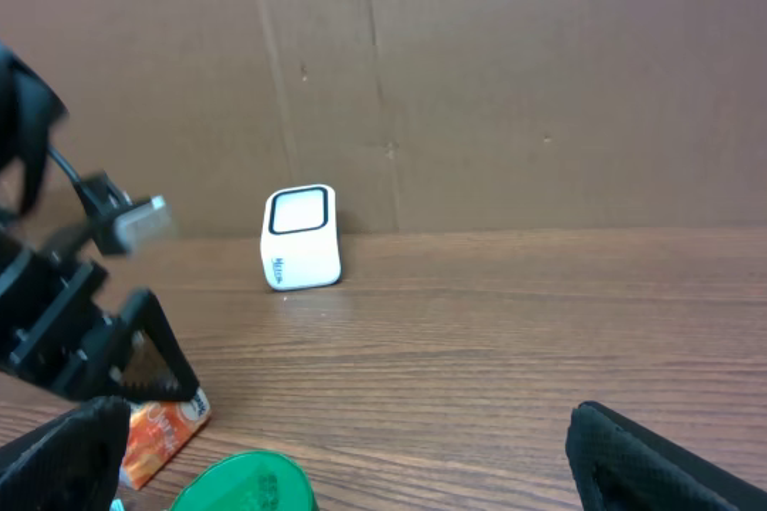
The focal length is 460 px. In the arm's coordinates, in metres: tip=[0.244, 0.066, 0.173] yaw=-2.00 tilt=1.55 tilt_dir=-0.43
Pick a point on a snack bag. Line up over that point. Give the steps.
Snack bag: pixel (165, 423)
Where the gripper would land: below the image
Error right in the image ≈ -0.160 m
Error up in the image ≈ 0.174 m
Image right, in the arm's axes = (cos(yaw), sin(yaw)) = (cos(-2.00), sin(-2.00)) = (-0.416, -0.909)
Image up, in the arm's axes = (-sin(yaw), cos(yaw)) = (0.909, -0.416)
Move = error right × image right + error up × image up = -0.160 × (-0.416, -0.909) + 0.174 × (0.909, -0.416) = (0.225, 0.073) m
Goal = tip + move = (0.244, 0.066) + (0.225, 0.073) = (0.469, 0.139) m
Distance to move = √(0.225² + 0.073²) = 0.237 m
Already lined up (within 0.02 m)? 0.237 ≥ 0.02, so no
